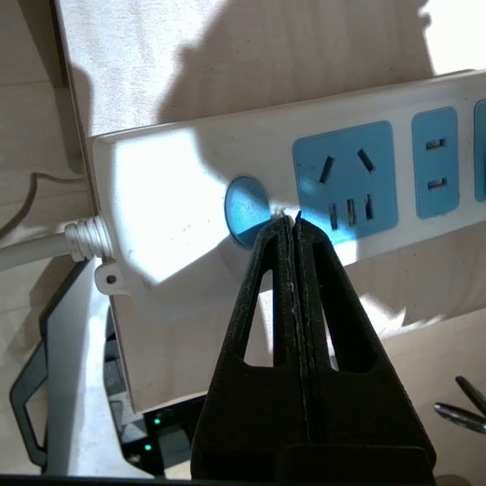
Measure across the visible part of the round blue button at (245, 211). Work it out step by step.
Actual span ≈ 1.4 cm
Opposite edges: (225, 217), (270, 206)
Apparent span = √((270 − 225)² + (217 − 206)²) = 46 px
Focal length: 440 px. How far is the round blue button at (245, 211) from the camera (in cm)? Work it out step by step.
Depth = focal length × actual span / apparent span = 440 × 1.4 / 46 = 13.4 cm
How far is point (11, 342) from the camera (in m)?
0.871
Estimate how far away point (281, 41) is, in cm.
14.4
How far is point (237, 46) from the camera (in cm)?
13.9
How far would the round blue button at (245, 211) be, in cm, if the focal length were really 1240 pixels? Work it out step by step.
Depth = focal length × actual span / apparent span = 1240 × 1.4 / 46 = 37.7 cm
